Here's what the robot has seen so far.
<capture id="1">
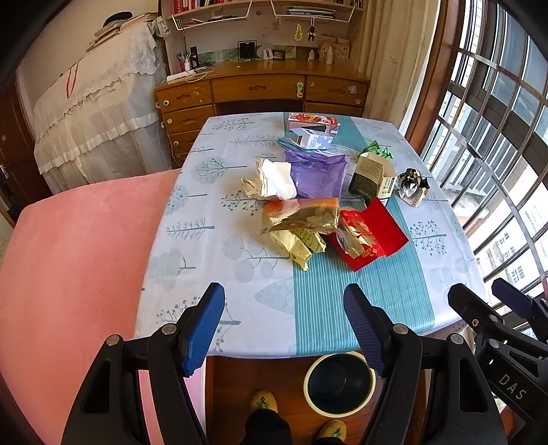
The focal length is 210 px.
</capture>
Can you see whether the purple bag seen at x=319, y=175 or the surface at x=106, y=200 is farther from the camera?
the surface at x=106, y=200
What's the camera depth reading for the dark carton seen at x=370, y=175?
36 cm
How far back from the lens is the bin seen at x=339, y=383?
73 cm
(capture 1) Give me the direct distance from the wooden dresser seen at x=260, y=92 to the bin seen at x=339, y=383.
147 cm
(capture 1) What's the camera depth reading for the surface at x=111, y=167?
108 cm
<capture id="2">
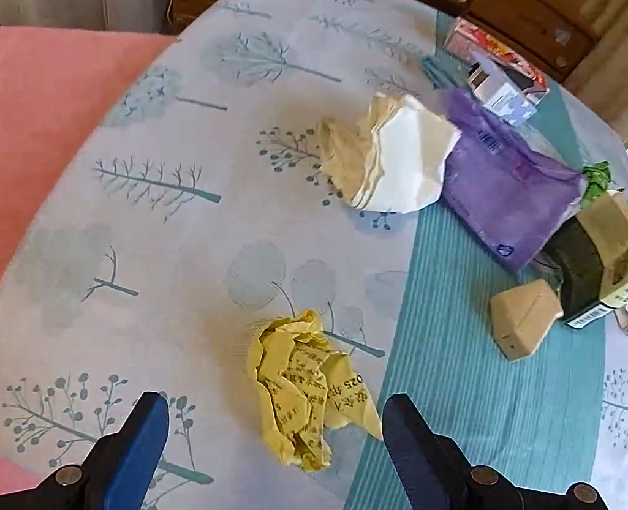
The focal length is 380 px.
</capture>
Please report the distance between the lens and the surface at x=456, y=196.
28 cm
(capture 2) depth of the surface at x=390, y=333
24 cm
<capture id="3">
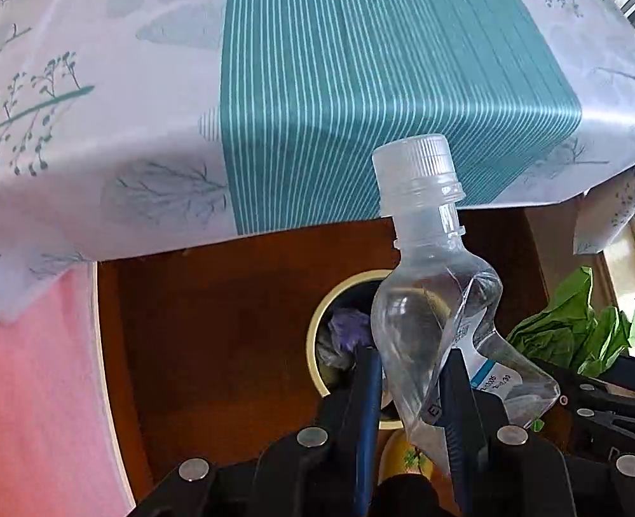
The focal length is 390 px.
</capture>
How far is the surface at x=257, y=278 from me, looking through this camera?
85 cm
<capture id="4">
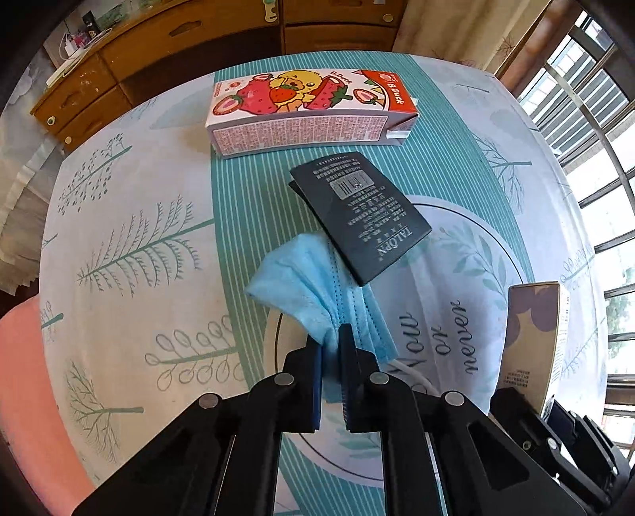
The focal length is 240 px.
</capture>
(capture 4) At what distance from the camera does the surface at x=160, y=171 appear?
15 cm
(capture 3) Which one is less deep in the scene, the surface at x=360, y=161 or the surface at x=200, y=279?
the surface at x=360, y=161
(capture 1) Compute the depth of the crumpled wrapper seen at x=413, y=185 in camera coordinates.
38 cm
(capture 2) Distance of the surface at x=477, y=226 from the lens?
27 cm
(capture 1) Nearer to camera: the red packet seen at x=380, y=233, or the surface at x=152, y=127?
the red packet seen at x=380, y=233
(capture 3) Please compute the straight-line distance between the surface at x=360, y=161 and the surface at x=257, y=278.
65 cm
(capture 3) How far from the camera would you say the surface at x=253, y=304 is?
84 cm
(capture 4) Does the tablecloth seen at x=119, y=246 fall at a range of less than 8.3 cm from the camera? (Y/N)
N
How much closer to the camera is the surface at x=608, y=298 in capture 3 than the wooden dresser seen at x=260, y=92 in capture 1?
35 cm
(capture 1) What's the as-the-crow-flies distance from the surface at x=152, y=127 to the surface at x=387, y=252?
142 cm
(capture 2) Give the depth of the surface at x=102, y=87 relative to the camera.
44 cm
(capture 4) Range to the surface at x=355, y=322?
11 cm
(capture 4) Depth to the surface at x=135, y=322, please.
13 cm
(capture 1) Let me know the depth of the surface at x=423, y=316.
27 cm
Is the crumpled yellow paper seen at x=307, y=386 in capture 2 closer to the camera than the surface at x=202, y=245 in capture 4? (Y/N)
N
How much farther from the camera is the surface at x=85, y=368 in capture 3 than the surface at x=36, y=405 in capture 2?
25 cm
